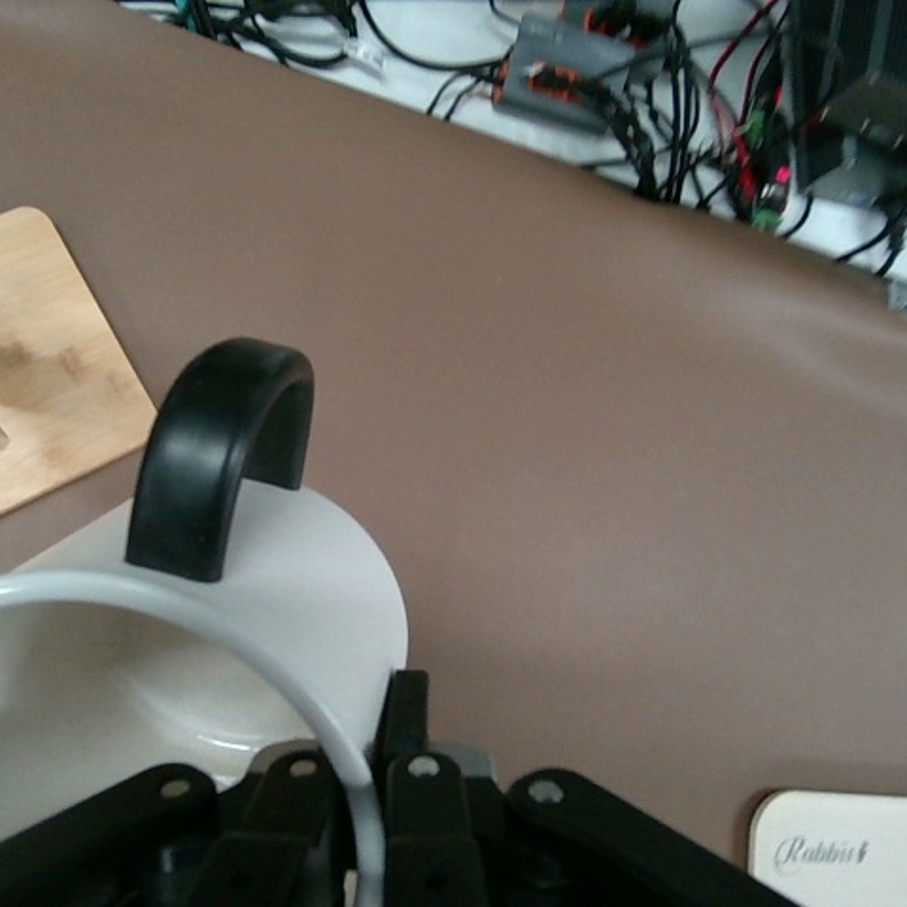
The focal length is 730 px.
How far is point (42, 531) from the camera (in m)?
0.430
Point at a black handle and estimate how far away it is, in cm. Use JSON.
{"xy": [231, 420], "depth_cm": 11.2}
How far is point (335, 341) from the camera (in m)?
0.500
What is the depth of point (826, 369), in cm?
62.1
